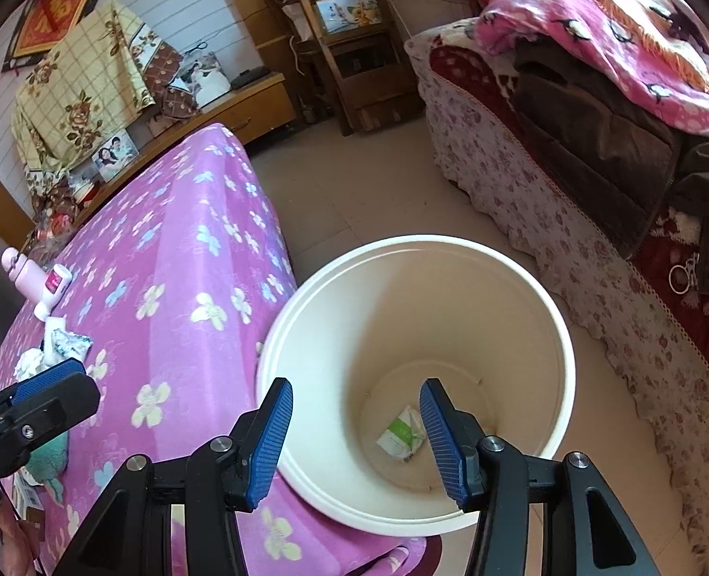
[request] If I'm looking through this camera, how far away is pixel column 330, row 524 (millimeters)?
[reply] 168 millimeters
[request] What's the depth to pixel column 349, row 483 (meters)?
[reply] 0.242 meters
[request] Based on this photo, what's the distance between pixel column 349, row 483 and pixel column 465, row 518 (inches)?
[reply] 5.3 inches
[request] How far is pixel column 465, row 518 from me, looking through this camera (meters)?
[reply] 0.139 meters
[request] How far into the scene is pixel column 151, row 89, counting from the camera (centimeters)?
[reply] 92.5 centimeters
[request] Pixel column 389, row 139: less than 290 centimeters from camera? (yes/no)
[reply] yes
